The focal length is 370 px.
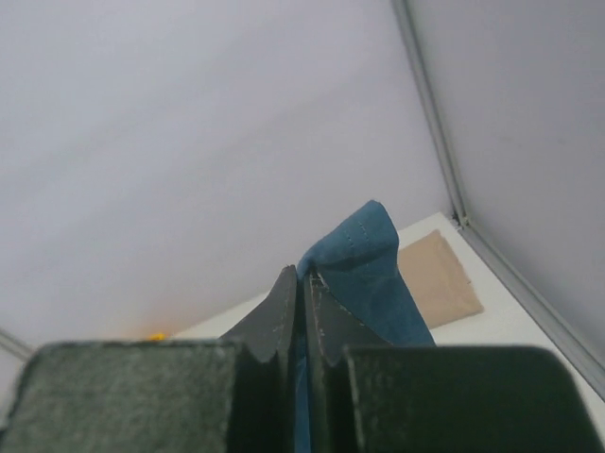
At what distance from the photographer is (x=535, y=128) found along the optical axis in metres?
0.471

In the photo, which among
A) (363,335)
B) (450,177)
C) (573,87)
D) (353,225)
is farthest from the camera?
(450,177)

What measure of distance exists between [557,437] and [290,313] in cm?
7.0

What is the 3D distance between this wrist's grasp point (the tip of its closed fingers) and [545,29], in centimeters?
40.9

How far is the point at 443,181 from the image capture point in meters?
0.900

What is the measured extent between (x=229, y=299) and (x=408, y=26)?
30.40 inches

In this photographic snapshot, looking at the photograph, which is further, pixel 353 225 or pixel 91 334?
pixel 91 334

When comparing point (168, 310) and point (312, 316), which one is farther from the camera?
point (168, 310)

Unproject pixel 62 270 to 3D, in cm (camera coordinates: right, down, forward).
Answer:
(-57.8, 11.4, 88.2)

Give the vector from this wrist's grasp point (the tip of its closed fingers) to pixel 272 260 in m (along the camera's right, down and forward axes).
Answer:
(-0.074, 0.078, 0.807)

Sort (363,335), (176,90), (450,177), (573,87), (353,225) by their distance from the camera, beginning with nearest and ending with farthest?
(363,335) < (353,225) < (573,87) < (176,90) < (450,177)

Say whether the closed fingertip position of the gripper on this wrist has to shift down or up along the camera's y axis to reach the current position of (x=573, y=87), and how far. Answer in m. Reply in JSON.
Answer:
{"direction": "up", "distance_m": 0.158}

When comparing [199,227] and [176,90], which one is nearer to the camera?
[176,90]

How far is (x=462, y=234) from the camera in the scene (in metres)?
0.881

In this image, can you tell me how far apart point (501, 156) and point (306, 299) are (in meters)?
0.597

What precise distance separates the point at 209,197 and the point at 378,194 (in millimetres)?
400

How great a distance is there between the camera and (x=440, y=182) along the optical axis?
901 mm

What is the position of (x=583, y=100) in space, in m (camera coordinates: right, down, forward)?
(0.288, -0.125, 0.372)

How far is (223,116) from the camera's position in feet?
2.424

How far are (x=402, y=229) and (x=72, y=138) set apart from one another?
2.545 ft

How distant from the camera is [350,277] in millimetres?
147

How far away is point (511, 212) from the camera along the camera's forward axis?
0.642m

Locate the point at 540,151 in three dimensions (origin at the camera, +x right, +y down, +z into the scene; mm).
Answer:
(315, -95, 480)

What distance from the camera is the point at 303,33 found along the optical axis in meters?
0.680

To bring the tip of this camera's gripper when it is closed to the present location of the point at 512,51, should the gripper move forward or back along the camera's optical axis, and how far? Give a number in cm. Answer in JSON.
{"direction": "forward", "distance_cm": 29.8}

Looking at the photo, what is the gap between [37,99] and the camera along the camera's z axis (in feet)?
2.222

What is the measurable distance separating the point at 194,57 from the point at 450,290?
0.661 m
